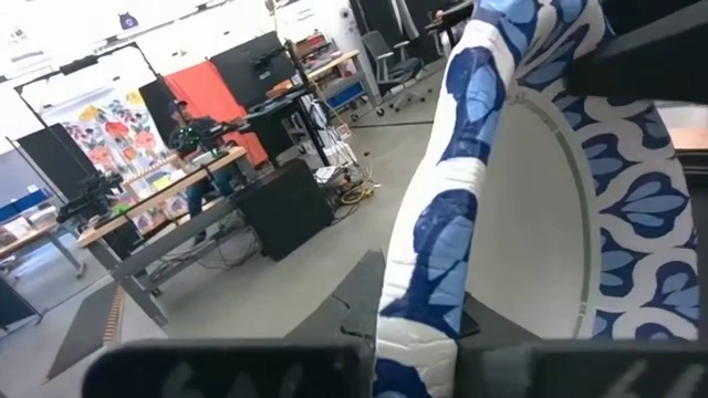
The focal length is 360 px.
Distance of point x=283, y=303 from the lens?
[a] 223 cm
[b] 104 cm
a
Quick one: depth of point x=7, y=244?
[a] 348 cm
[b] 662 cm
a
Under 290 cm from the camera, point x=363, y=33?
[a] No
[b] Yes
a
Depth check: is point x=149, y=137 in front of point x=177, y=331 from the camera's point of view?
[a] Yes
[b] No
b
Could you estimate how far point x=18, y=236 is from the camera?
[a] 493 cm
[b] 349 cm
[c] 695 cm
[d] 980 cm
b
